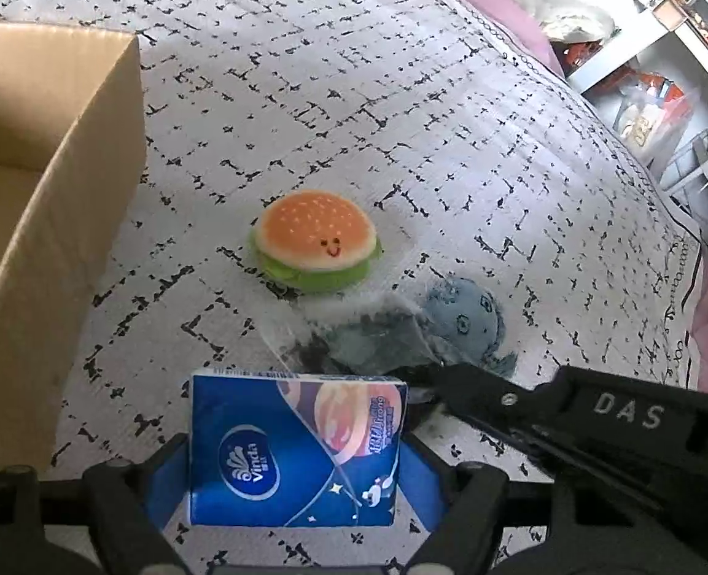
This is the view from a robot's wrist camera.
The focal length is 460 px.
**Question:** How far does the camera sit from point <36, 231>, in cm? Digits only.
**Answer:** 9.9

**Question:** If you measured from the camera, how much farther would the burger plush seen at <315, 248> be than the blue Vinda tissue pack seen at <296, 446>, in cm? Digits only.
**Answer:** 7.8

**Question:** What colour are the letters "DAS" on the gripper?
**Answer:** The letters are light grey or white.

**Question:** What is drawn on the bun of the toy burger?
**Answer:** A small smiling face is drawn on the bun.

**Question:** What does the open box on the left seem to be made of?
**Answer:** It seems to be made of brown cardboard.

**Question:** Which is nearer to us in this shot, the open cardboard box seen at <56, 200> or the blue denim plush seen at <465, 311>?
**Answer:** open cardboard box

